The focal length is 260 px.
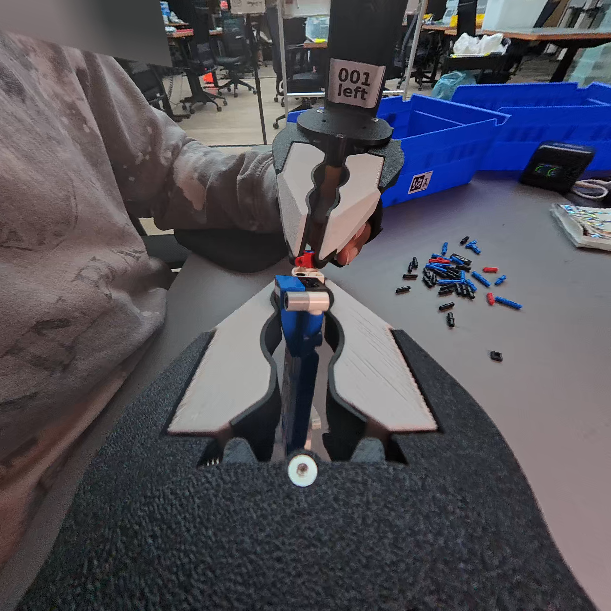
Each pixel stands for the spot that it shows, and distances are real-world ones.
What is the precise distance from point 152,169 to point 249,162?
0.413ft

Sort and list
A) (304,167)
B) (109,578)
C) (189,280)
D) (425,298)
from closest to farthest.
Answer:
1. (109,578)
2. (304,167)
3. (425,298)
4. (189,280)

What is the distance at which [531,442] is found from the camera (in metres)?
0.18

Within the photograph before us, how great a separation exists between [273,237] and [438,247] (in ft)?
0.73

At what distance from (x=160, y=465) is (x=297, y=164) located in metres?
0.17

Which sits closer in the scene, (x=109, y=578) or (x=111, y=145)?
(x=109, y=578)

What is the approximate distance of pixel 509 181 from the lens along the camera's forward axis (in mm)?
467

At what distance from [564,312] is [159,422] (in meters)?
0.36

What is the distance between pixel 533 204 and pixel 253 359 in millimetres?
534

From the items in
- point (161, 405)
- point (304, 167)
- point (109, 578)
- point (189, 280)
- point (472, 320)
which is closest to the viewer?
point (109, 578)

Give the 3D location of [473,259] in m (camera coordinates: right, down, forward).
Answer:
(0.211, -0.058, 0.323)

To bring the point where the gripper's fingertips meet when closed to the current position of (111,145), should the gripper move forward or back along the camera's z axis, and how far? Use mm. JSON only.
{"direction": "forward", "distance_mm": 127}

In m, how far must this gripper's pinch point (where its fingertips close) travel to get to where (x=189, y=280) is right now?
0.21

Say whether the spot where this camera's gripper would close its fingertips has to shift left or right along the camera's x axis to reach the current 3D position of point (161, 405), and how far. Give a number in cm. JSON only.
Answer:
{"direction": "left", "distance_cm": 3.8}

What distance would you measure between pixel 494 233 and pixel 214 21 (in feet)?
18.66

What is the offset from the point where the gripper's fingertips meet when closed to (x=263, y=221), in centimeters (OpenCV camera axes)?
(-5.3, -9.0, 16.9)

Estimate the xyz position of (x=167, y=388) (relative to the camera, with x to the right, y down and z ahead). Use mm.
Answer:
(-39, 24, 73)

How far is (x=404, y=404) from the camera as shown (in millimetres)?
69

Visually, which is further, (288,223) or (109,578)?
(288,223)

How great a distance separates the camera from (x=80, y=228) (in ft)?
0.65

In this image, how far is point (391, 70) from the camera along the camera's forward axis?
319.5 cm

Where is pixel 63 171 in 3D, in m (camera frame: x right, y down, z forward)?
(-0.180, -0.100, 0.190)

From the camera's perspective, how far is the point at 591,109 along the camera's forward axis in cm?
41.2

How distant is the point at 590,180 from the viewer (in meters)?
0.43

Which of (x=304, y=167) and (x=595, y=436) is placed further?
(x=595, y=436)

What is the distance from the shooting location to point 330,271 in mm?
317

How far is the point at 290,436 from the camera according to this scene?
13.5 cm
